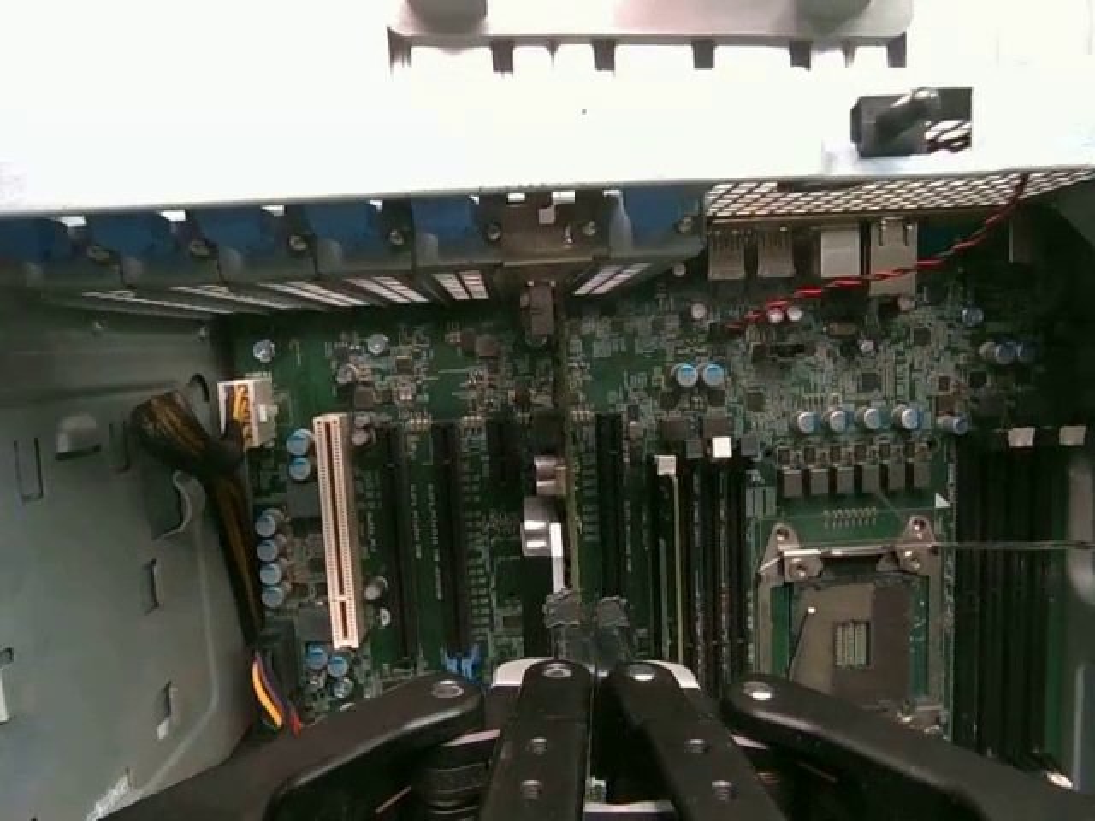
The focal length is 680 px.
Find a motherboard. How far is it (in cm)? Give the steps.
Position in the image: (709, 460)
Endpoints: (252, 496), (1047, 496)
Size in pixels = 1047 - 252 = 795 px
True size ~ 31.4 cm
Depth = focal length * true size / size in pixels = 680 * 31.4 / 795 = 26.9 cm
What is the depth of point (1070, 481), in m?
0.270
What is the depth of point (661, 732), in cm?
8.9
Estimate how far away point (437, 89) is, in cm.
10.1
